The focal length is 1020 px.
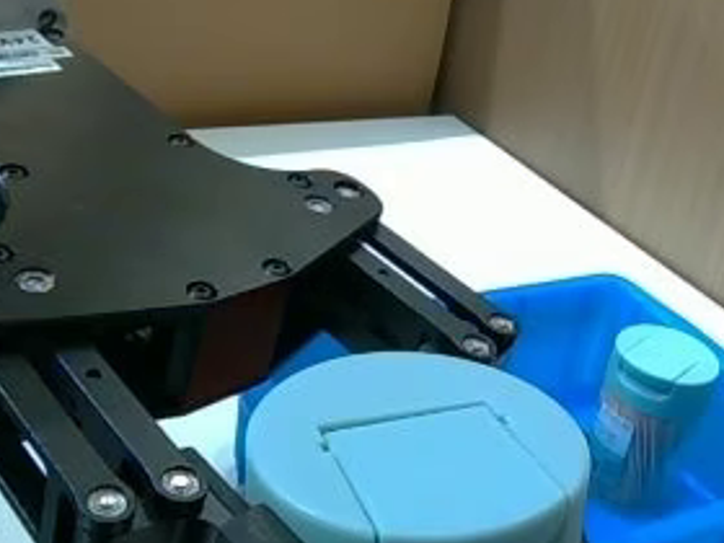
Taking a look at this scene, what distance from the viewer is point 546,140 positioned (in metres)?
0.831

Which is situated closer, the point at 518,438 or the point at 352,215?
the point at 518,438

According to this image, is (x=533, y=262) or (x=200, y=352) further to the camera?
(x=533, y=262)

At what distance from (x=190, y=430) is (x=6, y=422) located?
0.361 metres

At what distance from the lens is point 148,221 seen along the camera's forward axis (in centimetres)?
17.2

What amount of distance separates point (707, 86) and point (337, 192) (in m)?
0.552

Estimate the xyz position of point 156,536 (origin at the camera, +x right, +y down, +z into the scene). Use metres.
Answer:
(-0.026, 0.034, 0.131)

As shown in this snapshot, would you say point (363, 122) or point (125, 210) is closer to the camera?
point (125, 210)

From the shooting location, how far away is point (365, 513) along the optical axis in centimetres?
12.3

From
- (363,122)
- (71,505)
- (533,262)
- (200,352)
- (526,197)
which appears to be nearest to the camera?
(71,505)

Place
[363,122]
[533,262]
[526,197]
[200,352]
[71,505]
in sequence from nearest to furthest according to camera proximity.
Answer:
1. [71,505]
2. [200,352]
3. [533,262]
4. [526,197]
5. [363,122]

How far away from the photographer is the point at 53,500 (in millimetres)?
134

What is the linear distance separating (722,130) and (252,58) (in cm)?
37.1

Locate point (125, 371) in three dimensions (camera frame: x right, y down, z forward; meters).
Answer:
(-0.037, 0.016, 0.161)

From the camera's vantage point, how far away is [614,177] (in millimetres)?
770

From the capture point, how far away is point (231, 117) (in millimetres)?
844

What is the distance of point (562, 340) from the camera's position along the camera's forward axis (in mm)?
553

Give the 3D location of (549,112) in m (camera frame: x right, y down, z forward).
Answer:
(0.152, -0.129, 0.822)

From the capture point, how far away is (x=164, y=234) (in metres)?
0.171

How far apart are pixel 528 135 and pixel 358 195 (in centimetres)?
67.2

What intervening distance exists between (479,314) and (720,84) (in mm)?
553

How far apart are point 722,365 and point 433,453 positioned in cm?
39.2

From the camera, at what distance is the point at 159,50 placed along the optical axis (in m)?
0.780
